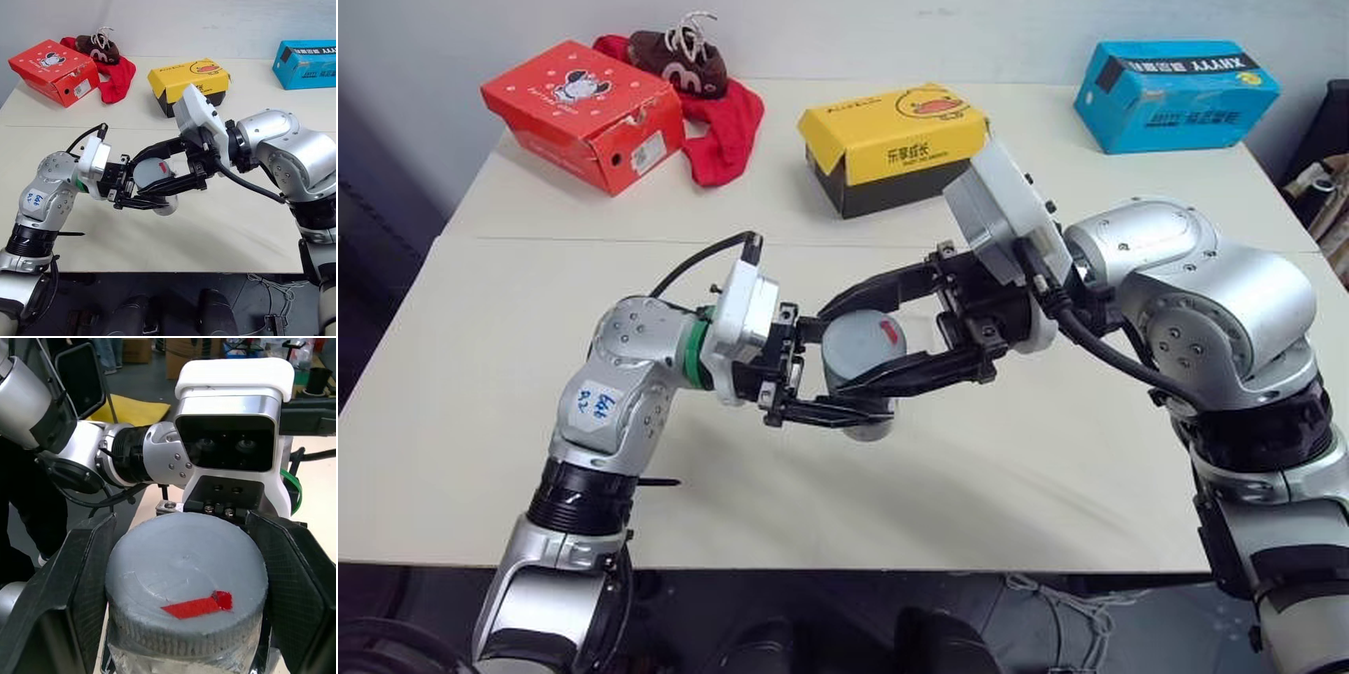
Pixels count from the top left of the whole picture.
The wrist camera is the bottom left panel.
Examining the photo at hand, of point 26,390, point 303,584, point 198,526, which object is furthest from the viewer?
point 26,390

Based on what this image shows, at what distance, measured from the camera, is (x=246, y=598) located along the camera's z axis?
0.071 m

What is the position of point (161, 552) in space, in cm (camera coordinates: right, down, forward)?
(-0.2, 1.4, 8.4)

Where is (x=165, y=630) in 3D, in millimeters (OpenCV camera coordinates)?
(-1, 29, 64)

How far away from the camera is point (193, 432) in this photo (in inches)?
4.91

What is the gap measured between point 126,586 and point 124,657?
0.070 ft

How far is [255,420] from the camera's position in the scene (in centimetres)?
10.5

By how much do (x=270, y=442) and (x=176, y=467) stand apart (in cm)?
14.5

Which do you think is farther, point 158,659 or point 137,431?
point 137,431

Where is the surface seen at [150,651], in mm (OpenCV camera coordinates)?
(-4, 37, 69)

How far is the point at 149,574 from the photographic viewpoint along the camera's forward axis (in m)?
0.077

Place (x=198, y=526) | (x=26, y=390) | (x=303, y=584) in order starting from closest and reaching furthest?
(x=303, y=584) < (x=198, y=526) < (x=26, y=390)

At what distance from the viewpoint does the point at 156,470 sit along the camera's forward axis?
0.861 ft

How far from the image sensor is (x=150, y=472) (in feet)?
0.872

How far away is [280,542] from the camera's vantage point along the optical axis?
0.077 meters

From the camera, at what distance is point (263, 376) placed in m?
0.105

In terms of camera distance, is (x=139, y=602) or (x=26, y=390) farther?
(x=26, y=390)

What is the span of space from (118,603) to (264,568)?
0.137 ft

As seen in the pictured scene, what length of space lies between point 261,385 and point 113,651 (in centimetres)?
10.6

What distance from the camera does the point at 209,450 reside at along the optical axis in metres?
0.136

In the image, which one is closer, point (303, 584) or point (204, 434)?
point (303, 584)

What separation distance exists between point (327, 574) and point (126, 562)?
5.2 cm

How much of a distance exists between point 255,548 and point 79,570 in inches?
2.04
